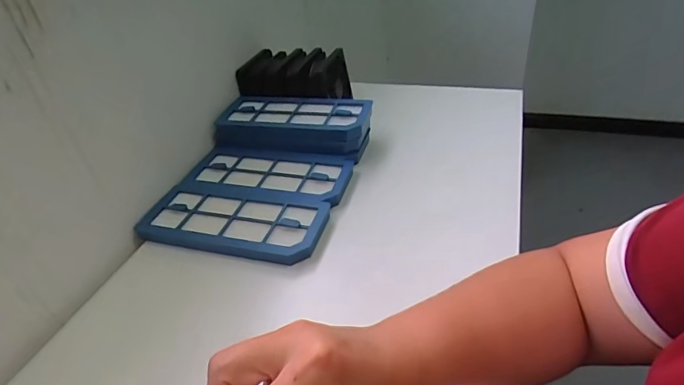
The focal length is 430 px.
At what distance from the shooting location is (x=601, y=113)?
1.78 m

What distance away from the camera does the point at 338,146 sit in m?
0.55

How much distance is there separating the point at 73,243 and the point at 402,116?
0.53 metres

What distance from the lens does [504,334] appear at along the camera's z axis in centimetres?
28.2

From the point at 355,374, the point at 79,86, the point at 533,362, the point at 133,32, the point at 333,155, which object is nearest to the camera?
the point at 355,374

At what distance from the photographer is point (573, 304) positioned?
0.30m

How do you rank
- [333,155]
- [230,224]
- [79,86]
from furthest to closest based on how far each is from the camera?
[333,155], [230,224], [79,86]

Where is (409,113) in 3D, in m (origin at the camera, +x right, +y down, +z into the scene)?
(0.117, -0.137, 0.745)

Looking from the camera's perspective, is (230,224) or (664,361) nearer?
(664,361)

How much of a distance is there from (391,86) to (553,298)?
0.54 m

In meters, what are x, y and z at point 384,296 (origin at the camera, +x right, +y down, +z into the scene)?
(0.079, 0.191, 0.793)

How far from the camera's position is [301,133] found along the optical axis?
1.842 ft

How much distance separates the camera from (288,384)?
196 millimetres

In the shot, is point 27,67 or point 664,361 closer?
point 664,361

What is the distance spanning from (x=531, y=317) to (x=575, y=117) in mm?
1780

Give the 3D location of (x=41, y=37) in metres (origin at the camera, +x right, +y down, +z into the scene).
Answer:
(-0.256, -0.132, 0.367)

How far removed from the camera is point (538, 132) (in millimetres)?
1670

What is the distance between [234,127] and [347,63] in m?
0.19

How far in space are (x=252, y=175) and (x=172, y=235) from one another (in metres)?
0.13

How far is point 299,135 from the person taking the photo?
564mm

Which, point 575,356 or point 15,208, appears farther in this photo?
point 15,208

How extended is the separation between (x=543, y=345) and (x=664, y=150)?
5.775 feet

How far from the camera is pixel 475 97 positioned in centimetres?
71.2
